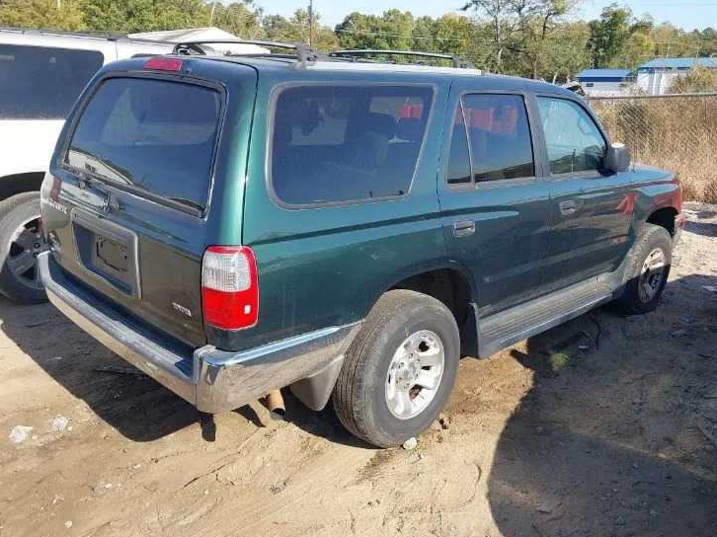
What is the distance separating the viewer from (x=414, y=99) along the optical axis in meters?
3.38

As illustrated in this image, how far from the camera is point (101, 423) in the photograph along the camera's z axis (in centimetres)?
376

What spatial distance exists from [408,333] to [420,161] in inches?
34.7

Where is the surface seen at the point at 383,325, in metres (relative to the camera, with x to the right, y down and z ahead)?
(0.12, 0.28, 3.21)

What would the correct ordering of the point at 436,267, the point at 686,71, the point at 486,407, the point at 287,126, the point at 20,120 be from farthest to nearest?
the point at 686,71 → the point at 20,120 → the point at 486,407 → the point at 436,267 → the point at 287,126

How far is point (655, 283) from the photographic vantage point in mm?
5584

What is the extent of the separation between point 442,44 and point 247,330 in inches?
2131

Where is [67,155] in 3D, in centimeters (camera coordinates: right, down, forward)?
(-166, -64, 368)

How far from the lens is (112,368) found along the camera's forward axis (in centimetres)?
436

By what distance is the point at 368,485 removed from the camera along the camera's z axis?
10.8 ft

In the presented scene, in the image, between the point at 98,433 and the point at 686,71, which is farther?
the point at 686,71

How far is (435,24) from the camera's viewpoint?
61916 millimetres

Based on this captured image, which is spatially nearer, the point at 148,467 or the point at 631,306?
the point at 148,467

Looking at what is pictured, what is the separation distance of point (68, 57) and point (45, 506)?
3.95m

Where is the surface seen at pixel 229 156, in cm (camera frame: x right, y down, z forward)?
(-53, -46, 265)

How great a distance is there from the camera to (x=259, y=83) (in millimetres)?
2747

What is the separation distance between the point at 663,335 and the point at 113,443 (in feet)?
13.5

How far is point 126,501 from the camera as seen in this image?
123 inches

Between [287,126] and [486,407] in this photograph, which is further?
[486,407]

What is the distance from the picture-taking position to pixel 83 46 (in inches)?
220

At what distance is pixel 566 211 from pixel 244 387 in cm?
248

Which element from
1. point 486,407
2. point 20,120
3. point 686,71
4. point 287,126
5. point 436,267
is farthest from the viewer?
point 686,71

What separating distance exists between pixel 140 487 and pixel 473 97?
8.96ft
